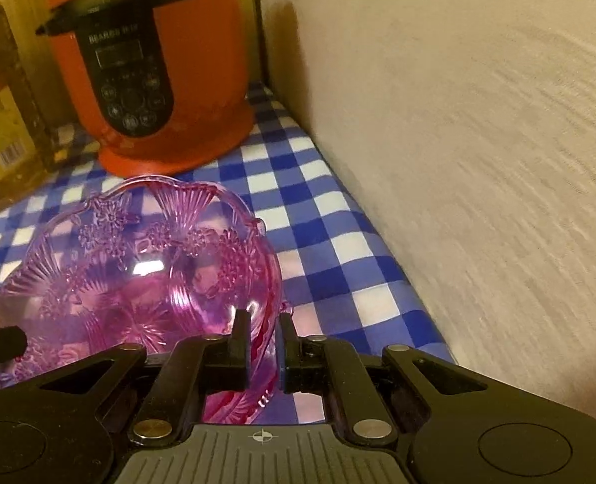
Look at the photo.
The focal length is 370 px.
Operator: Not the pixel distance, the real one: how far is pixel x=438, y=311 from pixel x=549, y=177 in centimetres?
Robot: Around 14.0 cm
Operator: What distance is pixel x=178, y=139 from the camera at in centimetres?
Robot: Around 35.9 cm
Operator: depth from camera for pixel x=482, y=407
Answer in centimetres.
Robot: Around 6.3 cm
Operator: Checking: how far is pixel x=446, y=34 from my camera right now in centimetres?
Robot: Around 15.9 cm
Operator: Compute the depth of pixel x=438, y=311 in camera coordinates. Answer in centimetres.
Robot: Around 24.5 cm
Operator: Is pixel x=308, y=214 farther from the camera than pixel x=549, y=177, or is it the other way around?
Robot: Pixel x=308, y=214
